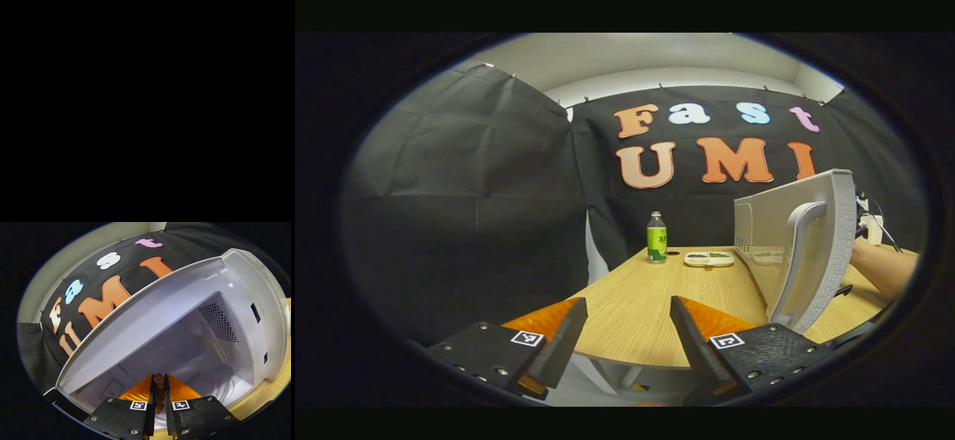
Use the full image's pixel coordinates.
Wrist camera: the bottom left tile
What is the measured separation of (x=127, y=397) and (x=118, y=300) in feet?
1.771

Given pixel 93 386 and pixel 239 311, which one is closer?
pixel 239 311

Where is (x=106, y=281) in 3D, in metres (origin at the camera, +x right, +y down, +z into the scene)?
(-0.271, -0.371, 0.525)

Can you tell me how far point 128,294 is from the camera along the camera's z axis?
1.678 feet

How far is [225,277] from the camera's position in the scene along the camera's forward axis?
0.162 ft

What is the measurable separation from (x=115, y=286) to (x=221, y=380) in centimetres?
67.6

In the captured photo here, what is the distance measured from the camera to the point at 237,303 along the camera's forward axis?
0.052 metres

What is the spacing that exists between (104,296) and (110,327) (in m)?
0.576

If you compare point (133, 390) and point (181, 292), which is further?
point (133, 390)

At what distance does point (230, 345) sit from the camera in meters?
0.090

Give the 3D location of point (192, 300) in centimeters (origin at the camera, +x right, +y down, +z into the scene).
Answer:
(3.1, -2.3, 5.7)

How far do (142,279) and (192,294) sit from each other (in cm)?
54.4

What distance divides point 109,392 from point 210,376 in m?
0.276

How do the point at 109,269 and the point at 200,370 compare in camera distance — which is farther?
the point at 109,269

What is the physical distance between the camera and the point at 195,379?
19.0 cm

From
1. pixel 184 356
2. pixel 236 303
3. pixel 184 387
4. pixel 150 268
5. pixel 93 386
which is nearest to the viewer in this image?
pixel 236 303

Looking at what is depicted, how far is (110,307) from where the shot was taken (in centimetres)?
52.9

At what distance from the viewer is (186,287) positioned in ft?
0.188

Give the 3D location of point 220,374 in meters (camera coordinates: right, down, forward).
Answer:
(0.158, 0.106, 0.139)

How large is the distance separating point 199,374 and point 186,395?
164 millimetres

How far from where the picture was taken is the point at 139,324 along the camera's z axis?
0.061m

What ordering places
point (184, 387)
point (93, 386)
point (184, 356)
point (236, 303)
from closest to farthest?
1. point (236, 303)
2. point (184, 387)
3. point (93, 386)
4. point (184, 356)

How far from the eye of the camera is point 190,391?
75mm
